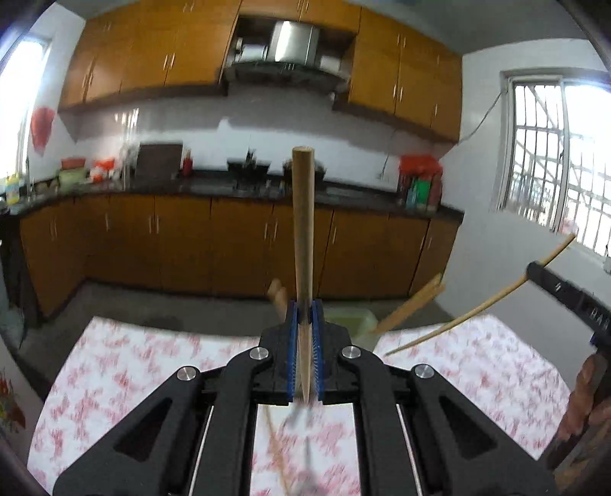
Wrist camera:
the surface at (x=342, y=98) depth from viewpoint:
1543 mm
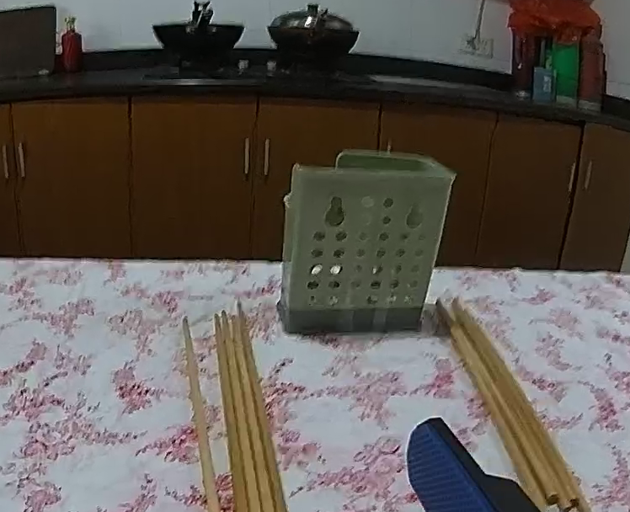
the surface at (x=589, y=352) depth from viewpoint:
466 mm
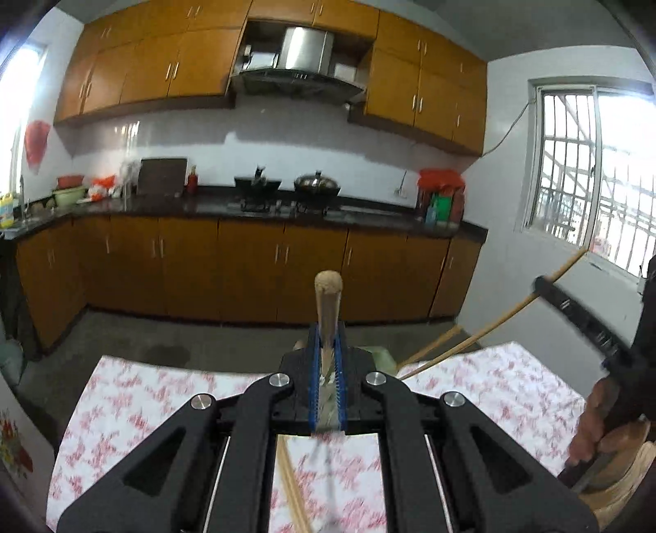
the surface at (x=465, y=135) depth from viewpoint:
1650 mm
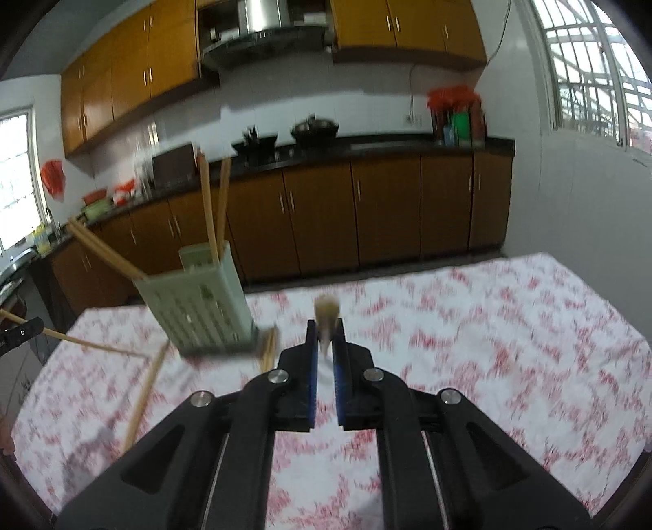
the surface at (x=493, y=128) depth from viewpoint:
1368 mm
